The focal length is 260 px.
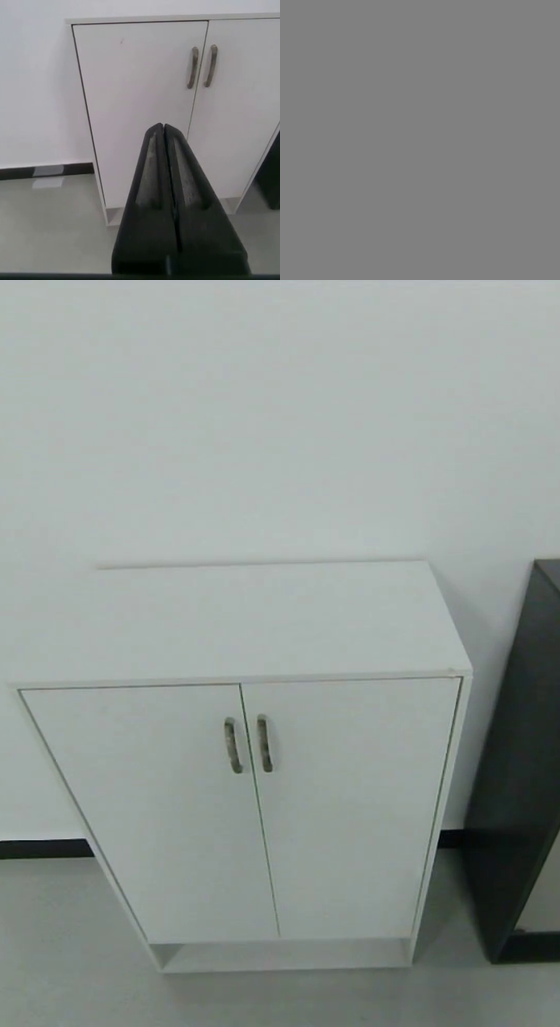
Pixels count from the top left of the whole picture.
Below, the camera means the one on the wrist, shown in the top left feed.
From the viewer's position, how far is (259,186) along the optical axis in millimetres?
1095

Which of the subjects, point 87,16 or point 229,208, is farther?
point 229,208

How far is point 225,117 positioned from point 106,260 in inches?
24.51

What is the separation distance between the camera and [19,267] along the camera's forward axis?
2.776 feet

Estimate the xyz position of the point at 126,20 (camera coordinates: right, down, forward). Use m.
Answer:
(-0.022, -0.200, 0.427)

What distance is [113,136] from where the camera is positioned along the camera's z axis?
2.016 feet

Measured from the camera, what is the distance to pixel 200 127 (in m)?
0.634

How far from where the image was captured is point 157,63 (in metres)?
0.494

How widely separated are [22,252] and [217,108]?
814mm

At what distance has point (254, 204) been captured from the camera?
3.411 ft

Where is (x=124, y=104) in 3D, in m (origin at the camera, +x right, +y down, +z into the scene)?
(-0.032, -0.076, 0.552)

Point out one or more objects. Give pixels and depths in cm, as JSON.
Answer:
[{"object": "white cabinet", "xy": [198, 101], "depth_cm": 57.5}]

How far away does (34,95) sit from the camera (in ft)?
2.726

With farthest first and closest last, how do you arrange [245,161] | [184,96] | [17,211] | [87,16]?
[17,211] → [245,161] → [184,96] → [87,16]

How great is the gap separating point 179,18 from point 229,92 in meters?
0.210

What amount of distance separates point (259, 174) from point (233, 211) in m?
0.222

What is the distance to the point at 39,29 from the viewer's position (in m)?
0.691

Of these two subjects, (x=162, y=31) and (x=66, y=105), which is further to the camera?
(x=66, y=105)
